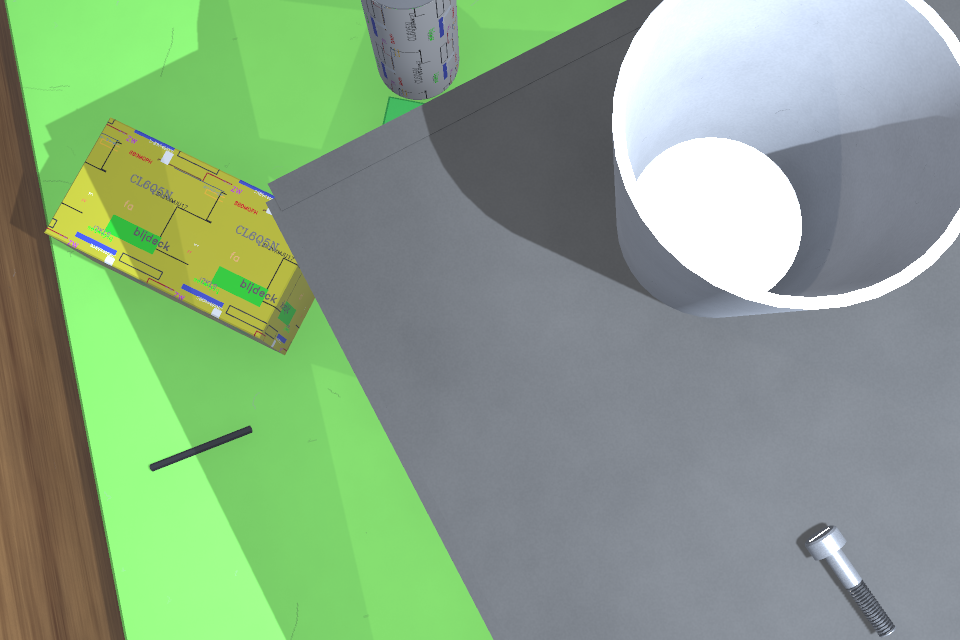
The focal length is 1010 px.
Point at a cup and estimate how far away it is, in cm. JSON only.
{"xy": [786, 152], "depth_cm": 32.8}
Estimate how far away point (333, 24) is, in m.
0.661
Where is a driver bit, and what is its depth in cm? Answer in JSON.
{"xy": [201, 448], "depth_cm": 61.3}
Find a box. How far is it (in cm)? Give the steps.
Location: (185, 234)
Edge pixels: (164, 295), (225, 172)
Size in the image = √((225 - 164)² + (295 - 172)²) = 137 px
Physical size ≈ 7.6 cm
Distance from the camera = focal length × physical size / size in the image = 1010 × 7.6 / 137 = 56.0 cm
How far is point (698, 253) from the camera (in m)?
0.331
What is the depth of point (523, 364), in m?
0.330
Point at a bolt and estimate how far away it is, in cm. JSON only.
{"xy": [848, 576], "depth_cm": 31.0}
